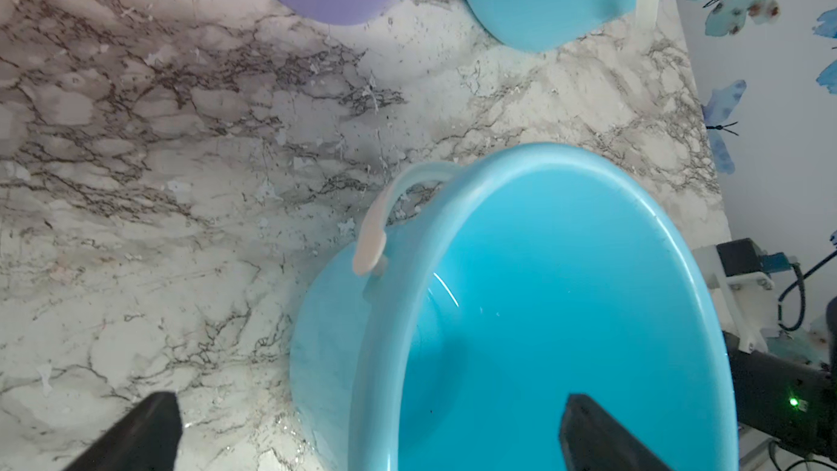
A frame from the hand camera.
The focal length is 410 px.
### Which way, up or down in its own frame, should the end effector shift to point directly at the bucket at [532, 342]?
Move down.

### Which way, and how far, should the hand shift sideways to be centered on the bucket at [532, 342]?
I'd say 11.5 centimeters to the right.

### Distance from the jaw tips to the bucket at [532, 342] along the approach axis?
Estimated 13.7 centimeters.

